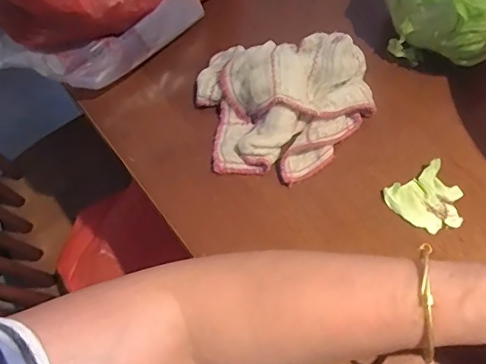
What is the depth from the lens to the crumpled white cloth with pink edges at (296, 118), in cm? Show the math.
Edge pixels: (196, 105), (375, 105)
Real size parallel to the image plane ≈ 15.3 cm
Size in pixels = 375 - 196 = 179 px
Focal length ≈ 480 px
Depth = focal length * real size / size in pixels = 480 * 15.3 / 179 = 41.0 cm
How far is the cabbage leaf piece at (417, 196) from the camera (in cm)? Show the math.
Edge pixels: (401, 218), (457, 185)
Real size parallel to the image plane ≈ 5.1 cm
Size in pixels = sqrt((457 - 401)^2 + (218 - 185)^2) = 65 px
Depth = focal length * real size / size in pixels = 480 * 5.1 / 65 = 37.7 cm
